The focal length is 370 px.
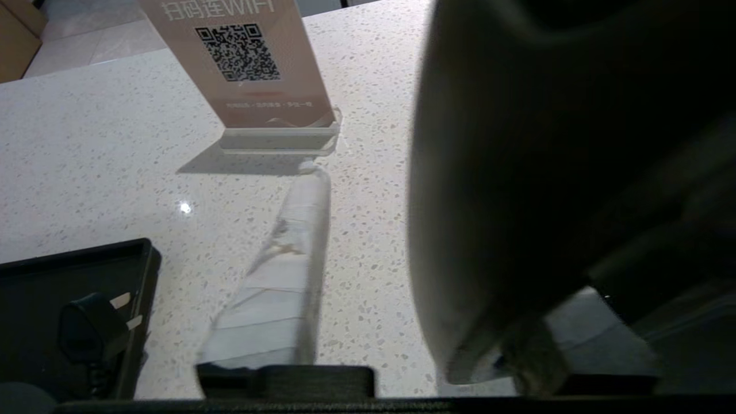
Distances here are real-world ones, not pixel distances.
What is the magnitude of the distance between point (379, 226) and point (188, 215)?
5.81 inches

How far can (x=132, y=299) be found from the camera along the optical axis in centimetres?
23.3

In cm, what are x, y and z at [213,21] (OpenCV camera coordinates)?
(-9.6, -11.7, 22.5)

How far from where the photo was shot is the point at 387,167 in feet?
0.890

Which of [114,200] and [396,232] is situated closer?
[396,232]

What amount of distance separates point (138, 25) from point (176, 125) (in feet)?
7.792

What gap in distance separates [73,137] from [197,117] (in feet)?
0.429

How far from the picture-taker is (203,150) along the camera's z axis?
31.4 centimetres

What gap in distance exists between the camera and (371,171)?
27.1 centimetres

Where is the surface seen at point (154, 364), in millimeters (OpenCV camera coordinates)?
(-131, 93, 225)

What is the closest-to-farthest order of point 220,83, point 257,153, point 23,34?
point 220,83 → point 257,153 → point 23,34

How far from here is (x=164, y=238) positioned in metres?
0.273

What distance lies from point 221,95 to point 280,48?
7.5 cm

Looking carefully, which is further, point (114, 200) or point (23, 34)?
point (23, 34)

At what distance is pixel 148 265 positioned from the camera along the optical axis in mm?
246

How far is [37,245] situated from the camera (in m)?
0.290

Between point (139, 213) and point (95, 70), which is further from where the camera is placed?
point (95, 70)

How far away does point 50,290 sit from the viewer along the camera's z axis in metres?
0.259

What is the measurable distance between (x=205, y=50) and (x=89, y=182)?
17.3cm

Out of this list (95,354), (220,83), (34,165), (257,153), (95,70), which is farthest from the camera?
(95,70)

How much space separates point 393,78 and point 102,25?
8.902ft

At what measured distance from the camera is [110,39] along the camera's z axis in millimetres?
2123

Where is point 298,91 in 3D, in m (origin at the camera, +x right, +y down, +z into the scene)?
(-0.052, -0.086, 0.266)
